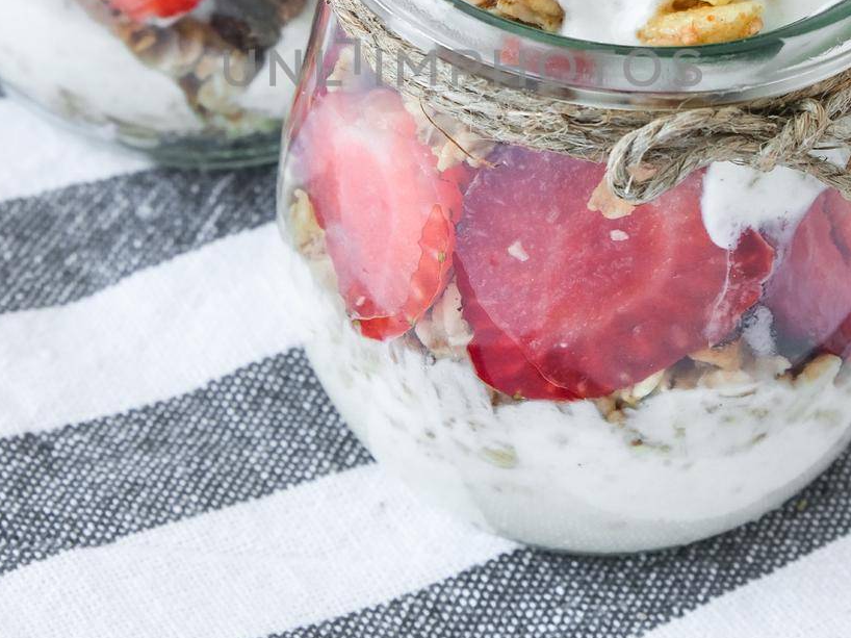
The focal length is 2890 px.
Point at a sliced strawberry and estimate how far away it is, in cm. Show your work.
Position in the image: (591, 278)
Edge pixels: (455, 264), (757, 298)
Apparent size = √((757 − 455)² + (298 − 264)²) = 304 px
Real size ≈ 3.7 cm
Distance from the camera = focal length × real size / apparent size = 2890 × 3.7 / 304 = 35.2 cm
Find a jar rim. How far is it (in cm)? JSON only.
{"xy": [671, 67], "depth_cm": 33.0}
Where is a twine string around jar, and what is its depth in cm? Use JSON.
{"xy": [669, 126], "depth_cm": 32.8}
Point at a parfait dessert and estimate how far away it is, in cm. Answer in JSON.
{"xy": [621, 18], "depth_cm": 33.9}
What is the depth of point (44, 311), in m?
0.425
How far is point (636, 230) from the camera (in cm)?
34.5
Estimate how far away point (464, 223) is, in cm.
34.9
